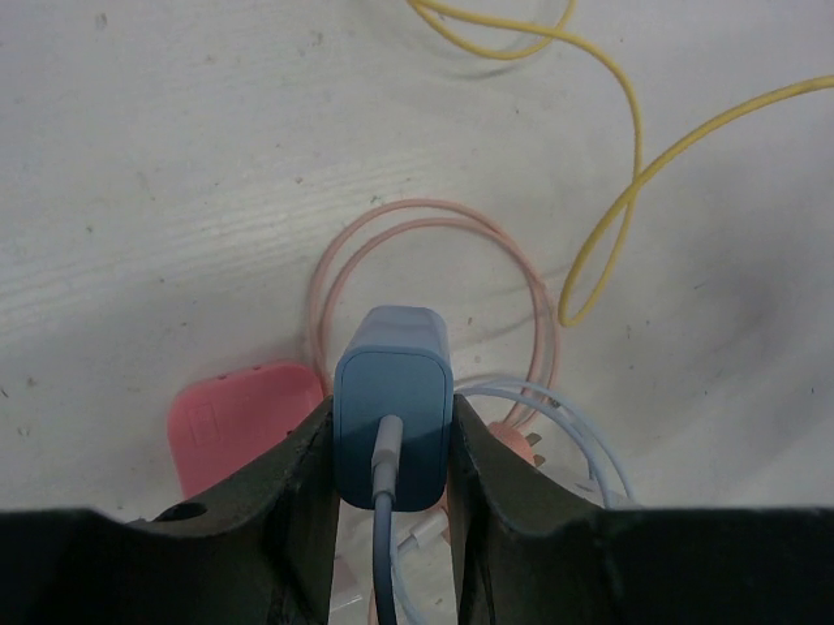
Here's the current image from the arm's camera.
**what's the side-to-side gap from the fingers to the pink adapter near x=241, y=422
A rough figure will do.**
Approximately 0.06 meters left.

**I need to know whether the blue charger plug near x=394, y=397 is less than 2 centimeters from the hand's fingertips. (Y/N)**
N

